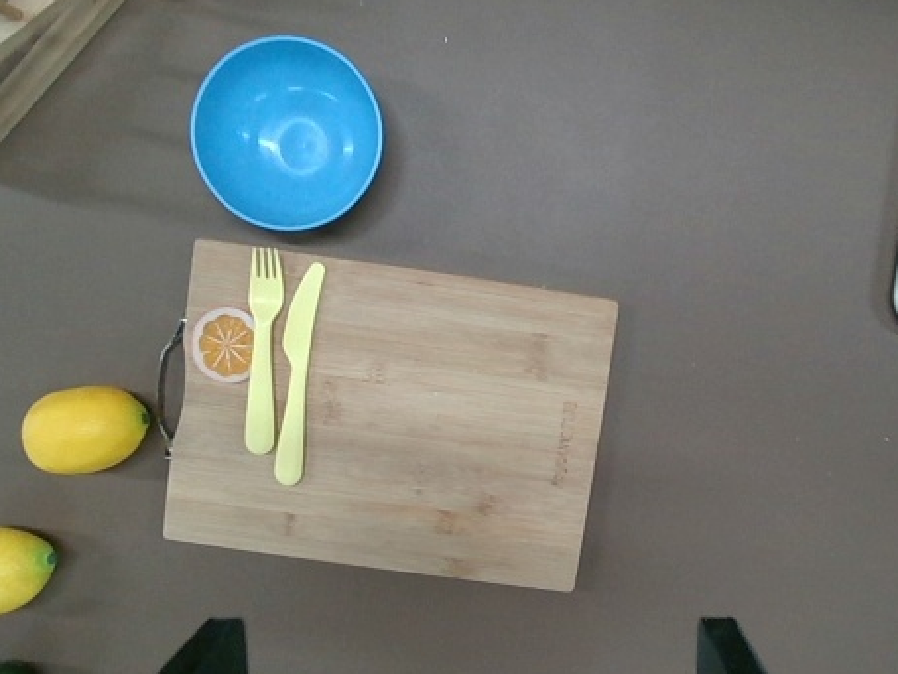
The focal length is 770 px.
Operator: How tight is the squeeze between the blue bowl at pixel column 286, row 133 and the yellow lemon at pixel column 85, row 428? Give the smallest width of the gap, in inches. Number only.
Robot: 6.3
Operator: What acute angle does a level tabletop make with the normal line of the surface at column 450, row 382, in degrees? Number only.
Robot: 90
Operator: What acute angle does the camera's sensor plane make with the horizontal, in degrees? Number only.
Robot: 6
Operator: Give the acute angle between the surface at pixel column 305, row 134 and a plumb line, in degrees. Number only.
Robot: 83
